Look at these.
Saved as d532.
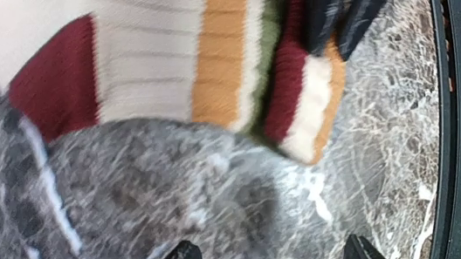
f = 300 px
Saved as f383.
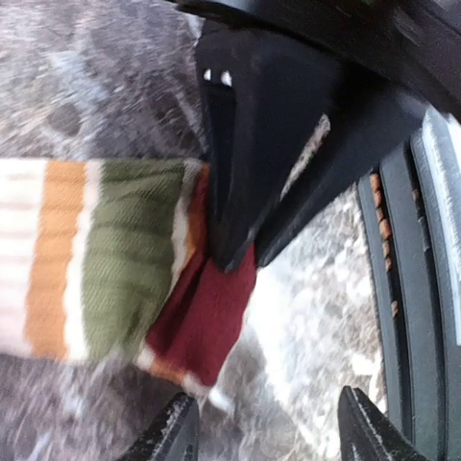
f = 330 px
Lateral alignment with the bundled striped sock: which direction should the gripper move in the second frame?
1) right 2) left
2
